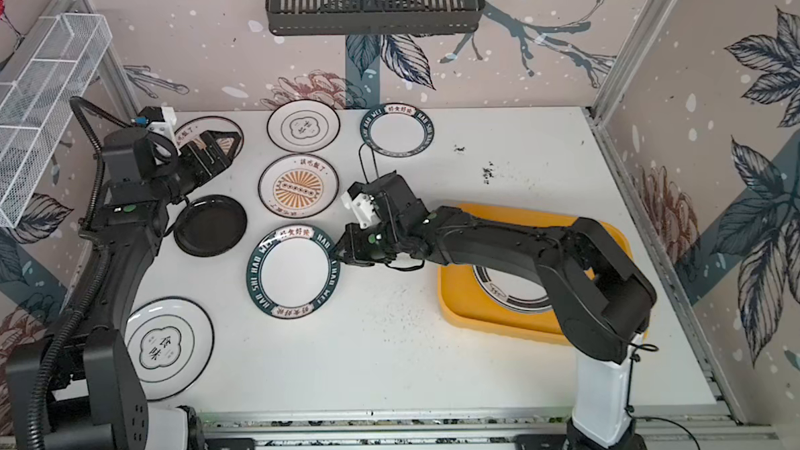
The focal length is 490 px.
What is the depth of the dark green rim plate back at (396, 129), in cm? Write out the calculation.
Actual size ≈ 17.7 cm
Edge pixels: (364, 113), (428, 145)
Size in the image = √((428 − 364)² + (145 − 113)²) = 72 px
Distance = focal length × actual size ÷ size in the image = 490 × 17.7 ÷ 72 = 120.5 cm
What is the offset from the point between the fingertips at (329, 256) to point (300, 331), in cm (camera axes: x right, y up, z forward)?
-5.1, -13.0, -2.5
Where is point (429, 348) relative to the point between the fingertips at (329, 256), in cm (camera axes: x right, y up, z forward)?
17.9, -15.4, -4.2
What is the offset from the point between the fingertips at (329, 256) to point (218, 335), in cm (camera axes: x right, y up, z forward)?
-19.8, -13.7, -2.5
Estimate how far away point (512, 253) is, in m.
0.570
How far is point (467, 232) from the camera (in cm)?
65.2
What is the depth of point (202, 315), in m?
0.886
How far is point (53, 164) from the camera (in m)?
0.953
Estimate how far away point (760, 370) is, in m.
0.792
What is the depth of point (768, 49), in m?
0.751
